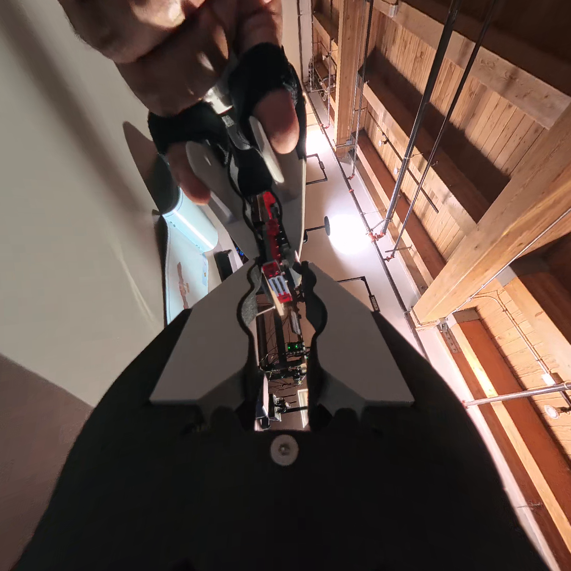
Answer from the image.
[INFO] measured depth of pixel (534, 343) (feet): 8.7
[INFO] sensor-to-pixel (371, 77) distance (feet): 15.5
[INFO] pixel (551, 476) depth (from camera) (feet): 8.2
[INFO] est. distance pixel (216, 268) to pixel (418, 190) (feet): 11.5
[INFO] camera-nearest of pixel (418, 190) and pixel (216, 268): pixel (216, 268)
